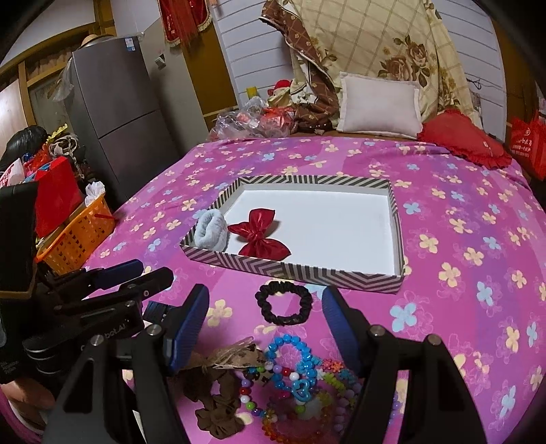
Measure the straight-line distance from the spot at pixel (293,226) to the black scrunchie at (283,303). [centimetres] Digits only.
14.4
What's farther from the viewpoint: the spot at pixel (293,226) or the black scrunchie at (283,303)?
spot at pixel (293,226)
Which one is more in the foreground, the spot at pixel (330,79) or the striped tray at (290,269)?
striped tray at (290,269)
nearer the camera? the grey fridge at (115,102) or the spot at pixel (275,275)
spot at pixel (275,275)
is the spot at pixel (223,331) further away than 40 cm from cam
Nope.
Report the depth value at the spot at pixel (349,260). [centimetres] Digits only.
26.7
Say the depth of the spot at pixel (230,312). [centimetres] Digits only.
25.3
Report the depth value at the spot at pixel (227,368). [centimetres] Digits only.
17.1
